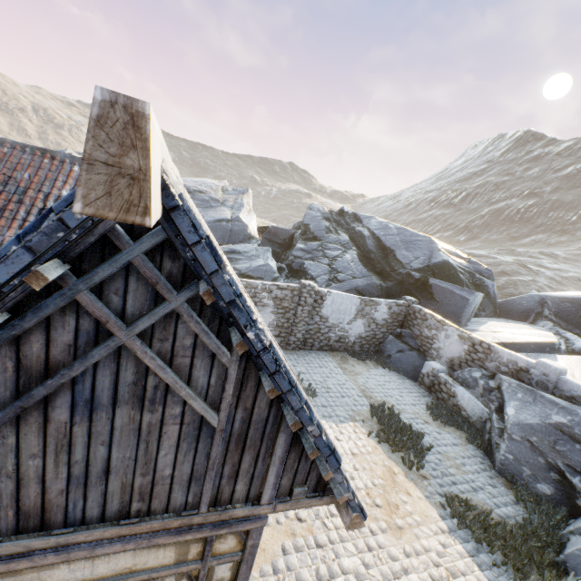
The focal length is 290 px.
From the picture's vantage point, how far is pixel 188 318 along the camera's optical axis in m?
2.07

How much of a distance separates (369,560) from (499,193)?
94814 mm

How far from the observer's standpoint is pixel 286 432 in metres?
2.70

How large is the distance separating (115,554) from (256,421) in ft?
5.45

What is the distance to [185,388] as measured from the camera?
2.24 metres

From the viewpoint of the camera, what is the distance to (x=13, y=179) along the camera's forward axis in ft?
20.6

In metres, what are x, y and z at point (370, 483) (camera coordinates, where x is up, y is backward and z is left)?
(-4.87, -7.34, -2.03)

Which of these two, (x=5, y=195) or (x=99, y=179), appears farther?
(x=5, y=195)

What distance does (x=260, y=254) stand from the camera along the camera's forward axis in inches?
712

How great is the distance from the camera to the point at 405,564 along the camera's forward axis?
5691mm

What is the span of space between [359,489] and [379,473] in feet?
2.98

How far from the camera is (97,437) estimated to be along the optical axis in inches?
85.7

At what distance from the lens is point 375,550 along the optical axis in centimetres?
580

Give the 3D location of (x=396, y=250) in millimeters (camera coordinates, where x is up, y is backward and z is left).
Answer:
(2642, -19000, -6917)

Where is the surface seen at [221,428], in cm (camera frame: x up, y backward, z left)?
(-116, -246, 59)

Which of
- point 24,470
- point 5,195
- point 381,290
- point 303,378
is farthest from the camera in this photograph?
point 381,290

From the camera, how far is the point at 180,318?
2.09 m

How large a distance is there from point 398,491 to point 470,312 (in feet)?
41.9

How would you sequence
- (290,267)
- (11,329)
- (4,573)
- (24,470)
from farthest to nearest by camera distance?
(290,267) → (4,573) → (24,470) → (11,329)

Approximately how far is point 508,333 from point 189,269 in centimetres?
1743

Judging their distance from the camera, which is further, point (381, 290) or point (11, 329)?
point (381, 290)

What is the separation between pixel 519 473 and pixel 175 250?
11402 mm

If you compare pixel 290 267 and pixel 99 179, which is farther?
pixel 290 267
